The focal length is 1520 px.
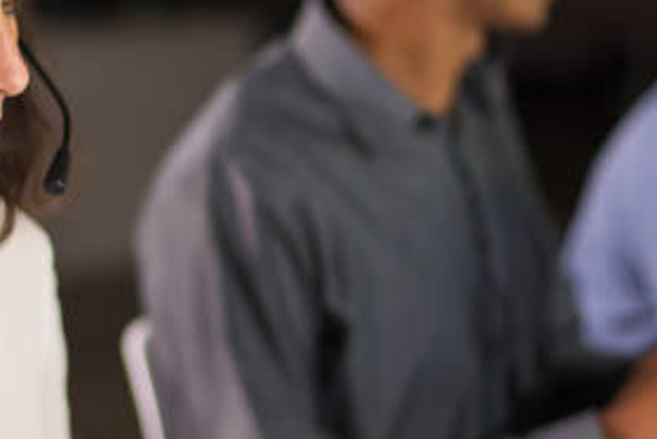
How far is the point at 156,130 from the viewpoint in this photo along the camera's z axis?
5937 millimetres

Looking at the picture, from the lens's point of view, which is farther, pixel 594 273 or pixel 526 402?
pixel 594 273

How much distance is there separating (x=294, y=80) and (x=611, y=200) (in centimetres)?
78

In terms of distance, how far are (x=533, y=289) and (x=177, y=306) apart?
21.7 inches

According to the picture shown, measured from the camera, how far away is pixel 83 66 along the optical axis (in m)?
5.63

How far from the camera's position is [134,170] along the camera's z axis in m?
5.89

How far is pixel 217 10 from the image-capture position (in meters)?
6.19

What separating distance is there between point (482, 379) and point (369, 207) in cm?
28

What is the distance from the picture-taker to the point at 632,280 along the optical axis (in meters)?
2.44

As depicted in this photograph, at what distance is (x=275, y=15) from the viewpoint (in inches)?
250

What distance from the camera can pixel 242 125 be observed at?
1791 mm

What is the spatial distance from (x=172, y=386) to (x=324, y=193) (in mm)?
288

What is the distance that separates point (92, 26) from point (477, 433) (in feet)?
13.4

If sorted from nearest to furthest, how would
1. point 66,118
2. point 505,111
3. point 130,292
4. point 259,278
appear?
1. point 66,118
2. point 259,278
3. point 505,111
4. point 130,292

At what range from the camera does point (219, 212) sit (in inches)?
68.4

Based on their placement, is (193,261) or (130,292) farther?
(130,292)

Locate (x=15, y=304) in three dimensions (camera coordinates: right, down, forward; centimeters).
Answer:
(-27, 7, 132)

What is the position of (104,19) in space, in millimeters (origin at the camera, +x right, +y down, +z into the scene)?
(-869, -774, 5850)

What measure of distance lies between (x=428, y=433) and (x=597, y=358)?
0.31m

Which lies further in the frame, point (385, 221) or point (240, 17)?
point (240, 17)

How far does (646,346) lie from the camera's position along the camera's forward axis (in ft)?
7.80

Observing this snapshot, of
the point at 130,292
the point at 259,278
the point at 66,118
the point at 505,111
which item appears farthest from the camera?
the point at 130,292

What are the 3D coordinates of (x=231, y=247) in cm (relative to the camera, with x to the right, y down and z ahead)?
(-11, 3, 173)
